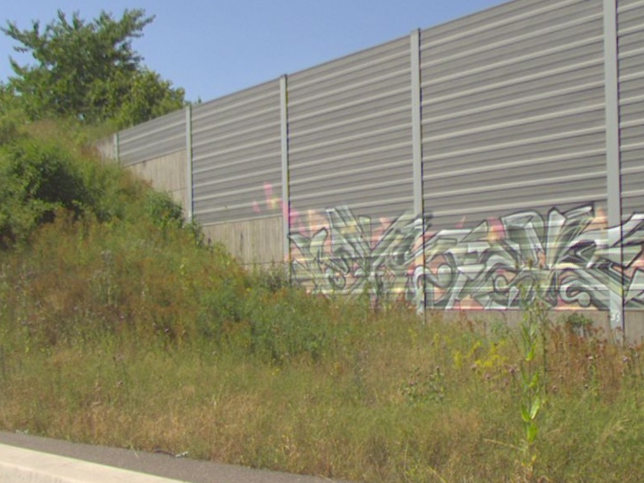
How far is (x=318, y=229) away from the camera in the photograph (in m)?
18.2

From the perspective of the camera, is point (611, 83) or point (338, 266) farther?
point (338, 266)

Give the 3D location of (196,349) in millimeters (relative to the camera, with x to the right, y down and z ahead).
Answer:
(-2008, 1673, 13872)

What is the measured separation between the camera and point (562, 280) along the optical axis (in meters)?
13.6

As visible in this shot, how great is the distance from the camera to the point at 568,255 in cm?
1359

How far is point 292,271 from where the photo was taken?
18.3m

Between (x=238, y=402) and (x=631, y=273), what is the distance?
6.43m

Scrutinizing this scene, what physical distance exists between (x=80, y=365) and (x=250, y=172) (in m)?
9.29

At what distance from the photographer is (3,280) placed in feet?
56.2

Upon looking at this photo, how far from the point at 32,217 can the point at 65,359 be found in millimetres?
7680

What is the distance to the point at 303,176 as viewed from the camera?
1867 centimetres

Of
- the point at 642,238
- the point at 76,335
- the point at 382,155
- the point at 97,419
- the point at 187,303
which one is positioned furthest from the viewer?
the point at 382,155

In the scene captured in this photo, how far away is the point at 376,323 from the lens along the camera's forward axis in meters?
13.7

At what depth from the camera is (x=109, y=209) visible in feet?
70.3

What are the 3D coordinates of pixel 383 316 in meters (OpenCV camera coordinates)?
(1.08, 1.30, 15.37)

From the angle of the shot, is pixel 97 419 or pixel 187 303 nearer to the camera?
pixel 97 419

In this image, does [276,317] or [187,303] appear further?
[187,303]

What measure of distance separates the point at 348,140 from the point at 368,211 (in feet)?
5.07

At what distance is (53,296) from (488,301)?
755 centimetres

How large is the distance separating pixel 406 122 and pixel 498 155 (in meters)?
2.28

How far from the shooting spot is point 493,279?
1473 cm

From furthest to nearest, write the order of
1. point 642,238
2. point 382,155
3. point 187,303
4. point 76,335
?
point 382,155
point 187,303
point 76,335
point 642,238

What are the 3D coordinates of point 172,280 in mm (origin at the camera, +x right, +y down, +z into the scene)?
(-2790, 717, 16174)
